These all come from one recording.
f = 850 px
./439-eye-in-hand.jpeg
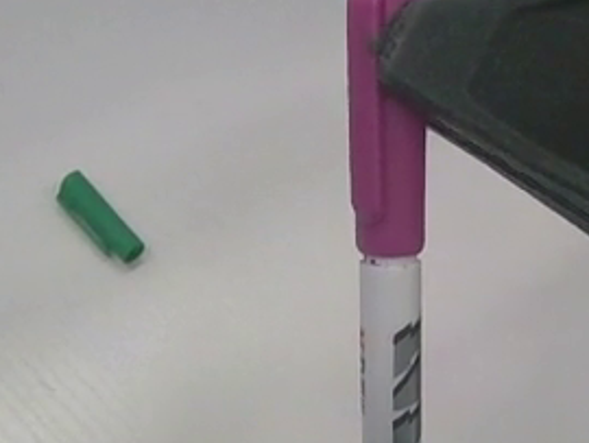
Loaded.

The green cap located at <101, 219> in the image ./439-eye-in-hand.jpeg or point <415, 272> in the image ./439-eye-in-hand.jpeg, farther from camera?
the green cap located at <101, 219> in the image ./439-eye-in-hand.jpeg
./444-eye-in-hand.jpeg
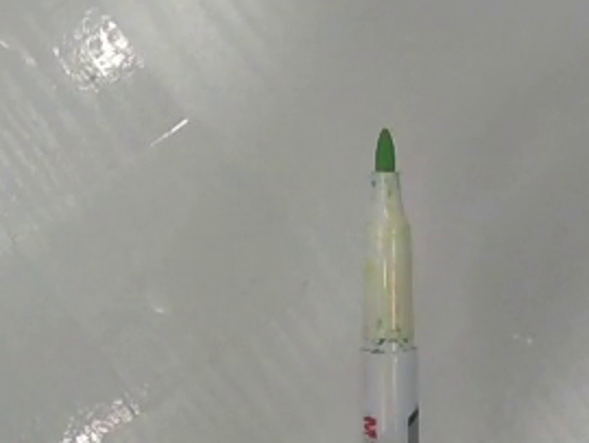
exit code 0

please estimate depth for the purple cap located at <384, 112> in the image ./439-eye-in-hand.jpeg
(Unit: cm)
12.3 cm
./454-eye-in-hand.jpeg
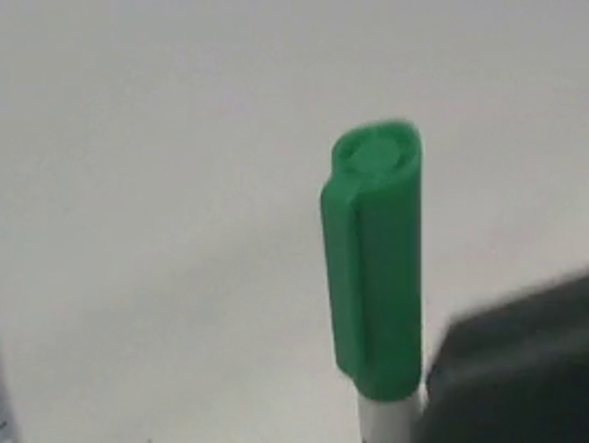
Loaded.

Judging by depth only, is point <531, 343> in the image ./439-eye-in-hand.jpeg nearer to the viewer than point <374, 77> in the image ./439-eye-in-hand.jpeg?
no
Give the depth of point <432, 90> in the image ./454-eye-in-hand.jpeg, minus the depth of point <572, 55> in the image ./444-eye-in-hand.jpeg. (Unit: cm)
26.8 cm
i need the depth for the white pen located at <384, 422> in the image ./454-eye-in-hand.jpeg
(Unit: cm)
12.8 cm
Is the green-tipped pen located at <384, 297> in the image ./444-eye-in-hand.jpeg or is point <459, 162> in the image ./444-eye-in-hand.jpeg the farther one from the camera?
point <459, 162> in the image ./444-eye-in-hand.jpeg
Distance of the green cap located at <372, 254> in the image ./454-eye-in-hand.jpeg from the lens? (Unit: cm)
11.0 cm
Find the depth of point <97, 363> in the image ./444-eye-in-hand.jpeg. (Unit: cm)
20.2 cm
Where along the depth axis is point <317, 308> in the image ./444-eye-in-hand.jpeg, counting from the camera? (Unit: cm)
20.2 cm
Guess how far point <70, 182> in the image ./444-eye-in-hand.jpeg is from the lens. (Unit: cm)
20.7 cm
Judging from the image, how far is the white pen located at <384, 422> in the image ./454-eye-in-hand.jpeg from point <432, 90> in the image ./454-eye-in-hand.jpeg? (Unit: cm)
36.8 cm
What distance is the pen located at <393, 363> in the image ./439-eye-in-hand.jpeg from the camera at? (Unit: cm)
12.7 cm
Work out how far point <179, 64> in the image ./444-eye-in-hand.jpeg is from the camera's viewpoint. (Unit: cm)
21.0 cm
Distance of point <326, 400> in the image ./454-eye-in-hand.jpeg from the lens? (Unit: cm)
34.6 cm
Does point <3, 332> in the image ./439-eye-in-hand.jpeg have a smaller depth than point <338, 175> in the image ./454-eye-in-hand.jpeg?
no
